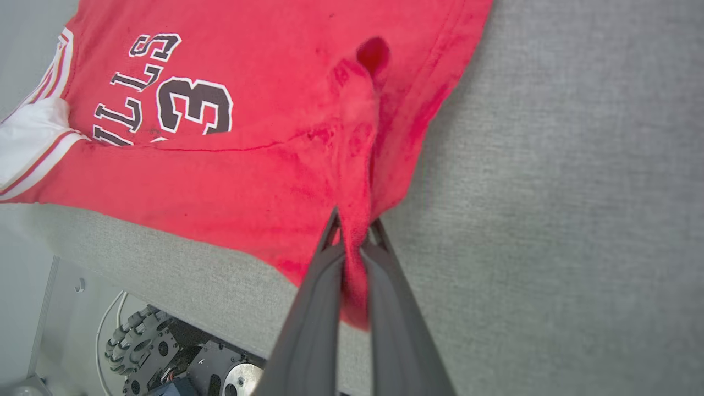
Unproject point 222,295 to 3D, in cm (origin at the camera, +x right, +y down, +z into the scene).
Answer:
(-8.9, 7.1, 18.5)

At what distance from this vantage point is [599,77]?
0.12 metres

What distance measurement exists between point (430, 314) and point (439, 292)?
0.01 metres

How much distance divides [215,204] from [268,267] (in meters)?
0.05

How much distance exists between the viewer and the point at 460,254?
0.435 ft

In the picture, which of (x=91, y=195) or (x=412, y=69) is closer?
(x=412, y=69)

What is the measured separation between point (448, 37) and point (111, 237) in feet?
1.01

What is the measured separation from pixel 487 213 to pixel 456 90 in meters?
0.06

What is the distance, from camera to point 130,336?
444 millimetres

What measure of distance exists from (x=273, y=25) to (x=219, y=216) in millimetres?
131

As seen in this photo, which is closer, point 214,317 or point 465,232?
point 465,232

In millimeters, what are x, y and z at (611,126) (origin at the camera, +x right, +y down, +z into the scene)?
(116, -30, 115)

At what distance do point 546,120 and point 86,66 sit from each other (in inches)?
15.15

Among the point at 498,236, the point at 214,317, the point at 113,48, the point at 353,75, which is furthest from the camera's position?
the point at 113,48

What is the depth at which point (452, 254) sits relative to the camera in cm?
13.4

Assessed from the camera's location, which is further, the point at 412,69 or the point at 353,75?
the point at 412,69

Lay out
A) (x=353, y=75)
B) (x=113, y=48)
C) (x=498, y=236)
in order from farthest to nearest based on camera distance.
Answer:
1. (x=113, y=48)
2. (x=498, y=236)
3. (x=353, y=75)

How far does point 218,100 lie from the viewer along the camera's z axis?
0.18 meters

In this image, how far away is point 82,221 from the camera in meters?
0.25

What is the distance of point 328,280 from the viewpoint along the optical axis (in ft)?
0.23

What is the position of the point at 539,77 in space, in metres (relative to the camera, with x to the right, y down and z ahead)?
(0.090, -0.056, 0.126)

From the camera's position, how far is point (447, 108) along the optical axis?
0.454 feet

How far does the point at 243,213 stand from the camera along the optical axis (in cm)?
16.6
